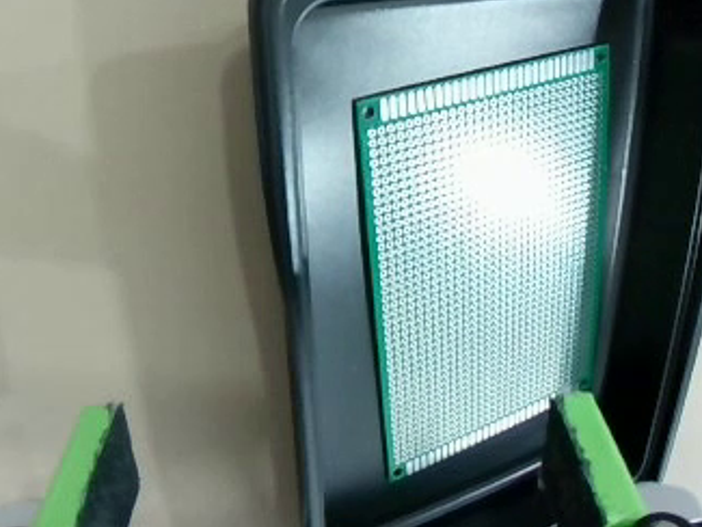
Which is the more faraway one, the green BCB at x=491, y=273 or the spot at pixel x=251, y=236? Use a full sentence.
Comparing the spot at pixel x=251, y=236 and the green BCB at x=491, y=273, the more distant object is the green BCB at x=491, y=273.
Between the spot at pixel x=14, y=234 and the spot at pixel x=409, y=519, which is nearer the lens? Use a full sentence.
Comparing the spot at pixel x=409, y=519 and the spot at pixel x=14, y=234, the smaller distance from the camera belongs to the spot at pixel x=14, y=234.
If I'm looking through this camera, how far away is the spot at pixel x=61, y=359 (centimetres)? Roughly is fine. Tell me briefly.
The depth of the spot at pixel x=61, y=359 is 17 centimetres.
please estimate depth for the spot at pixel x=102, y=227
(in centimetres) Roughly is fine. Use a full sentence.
Looking through the camera, the spot at pixel x=102, y=227 is about 16 centimetres away.
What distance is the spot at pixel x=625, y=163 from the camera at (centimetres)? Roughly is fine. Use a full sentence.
Looking through the camera, the spot at pixel x=625, y=163 is about 22 centimetres away.
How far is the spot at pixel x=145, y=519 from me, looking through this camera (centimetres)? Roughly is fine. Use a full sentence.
In camera coordinates, the spot at pixel x=145, y=519 has a depth of 20 centimetres.
